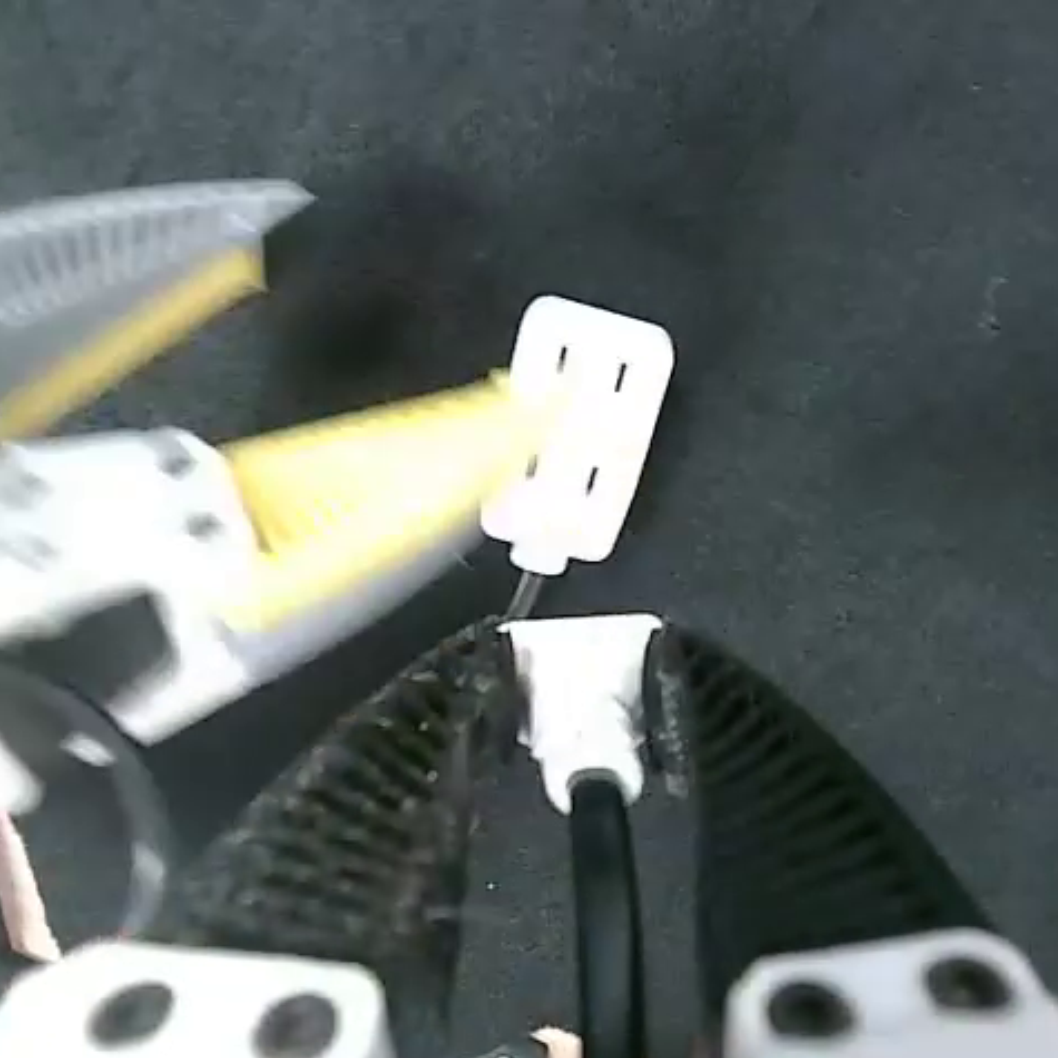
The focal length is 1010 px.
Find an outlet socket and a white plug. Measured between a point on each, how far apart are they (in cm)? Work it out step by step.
Outlet socket: pixel (586, 422), depth ≈ 19.9 cm
White plug: pixel (586, 693), depth ≈ 13.3 cm
Offset in the image plane ≈ 4.2 cm
Depth offset = 19.9 - 13.3 = 6.6 cm
Total distance = √(offset in the image plane² + depth offset²) = √(4.2² + 6.6²) = 7.8 cm
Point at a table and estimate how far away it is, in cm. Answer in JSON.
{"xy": [1012, 446], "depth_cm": 21.8}
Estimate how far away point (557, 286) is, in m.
0.21
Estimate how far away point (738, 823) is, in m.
0.10
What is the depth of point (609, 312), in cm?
19.5
